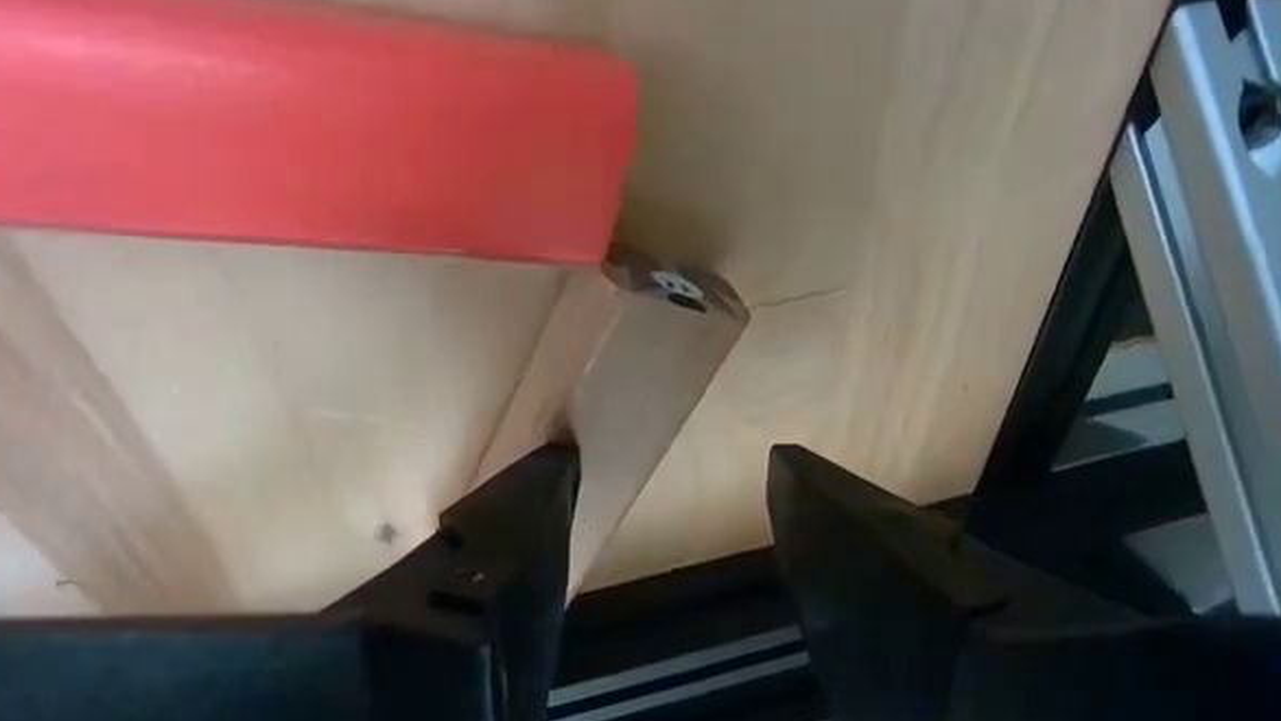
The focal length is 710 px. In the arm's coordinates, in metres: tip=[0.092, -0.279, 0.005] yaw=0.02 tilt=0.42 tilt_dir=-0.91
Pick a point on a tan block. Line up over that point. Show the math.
Tan block: at (635, 372)
Spot straight below the gripper: (667, 467)
Error right in the image ≈ -0.006 m
Error up in the image ≈ 0.020 m
Image right, in the arm's axes = (cos(yaw), sin(yaw)) = (cos(0.02), sin(0.02)) = (1.000, 0.020)
Image up, in the arm's axes = (-sin(yaw), cos(yaw)) = (-0.020, 1.000)
Move = error right × image right + error up × image up = -0.006 × (1.000, 0.020) + 0.020 × (-0.020, 1.000) = (-0.006, 0.020) m
Goal = tip + move = (0.092, -0.279) + (-0.006, 0.020) = (0.086, -0.259) m
Distance to move = √((-0.006)² + 0.020²) = 0.021 m
Lined up before moving (within 0.02 m)? 0.021 ≥ 0.02, so no
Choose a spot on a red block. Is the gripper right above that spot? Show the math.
Red block: at (252, 143)
Spot straight below the gripper: (667, 467)
Error right in the image ≈ -0.045 m
Error up in the image ≈ 0.056 m
Image right, in the arm's axes = (cos(yaw), sin(yaw)) = (cos(0.02), sin(0.02)) = (1.000, 0.020)
Image up, in the arm's axes = (-sin(yaw), cos(yaw)) = (-0.020, 1.000)
Move = error right × image right + error up × image up = -0.045 × (1.000, 0.020) + 0.056 × (-0.020, 1.000) = (-0.046, 0.055) m
Goal = tip + move = (0.092, -0.279) + (-0.046, 0.055) = (0.046, -0.224) m
Distance to move = √((-0.046)² + 0.055²) = 0.072 m
Lined up (within 0.02 m)? 0.072 ≥ 0.02, so no
